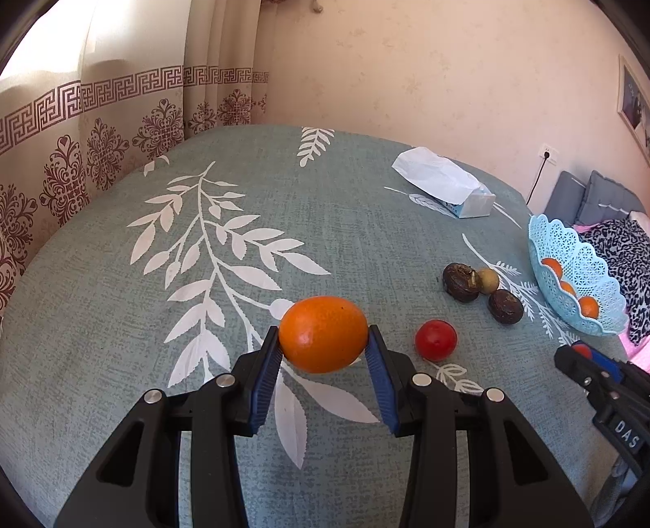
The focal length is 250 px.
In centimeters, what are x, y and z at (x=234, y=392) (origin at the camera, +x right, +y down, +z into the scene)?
(-2.9, 4.1, 6.9)

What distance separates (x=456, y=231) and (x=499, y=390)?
0.882 feet

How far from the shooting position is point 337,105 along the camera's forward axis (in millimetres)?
937

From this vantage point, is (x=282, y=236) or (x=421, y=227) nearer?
(x=282, y=236)

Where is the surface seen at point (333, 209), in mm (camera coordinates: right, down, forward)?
(10, -61, 278)

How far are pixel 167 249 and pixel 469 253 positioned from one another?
31.8 cm

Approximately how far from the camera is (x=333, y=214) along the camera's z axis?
272 millimetres

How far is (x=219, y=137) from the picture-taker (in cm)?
41.4

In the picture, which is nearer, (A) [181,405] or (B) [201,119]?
(A) [181,405]

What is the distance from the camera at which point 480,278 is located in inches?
8.07

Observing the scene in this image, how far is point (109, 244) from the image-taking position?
0.584 ft

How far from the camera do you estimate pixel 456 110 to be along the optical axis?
0.890 m

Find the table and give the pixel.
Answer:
(100, 252)

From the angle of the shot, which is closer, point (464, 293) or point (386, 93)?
point (464, 293)

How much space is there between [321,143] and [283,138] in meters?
0.075

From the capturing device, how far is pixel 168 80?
0.321 metres

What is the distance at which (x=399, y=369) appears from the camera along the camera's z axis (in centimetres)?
8.3

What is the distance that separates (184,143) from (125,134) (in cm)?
13.2
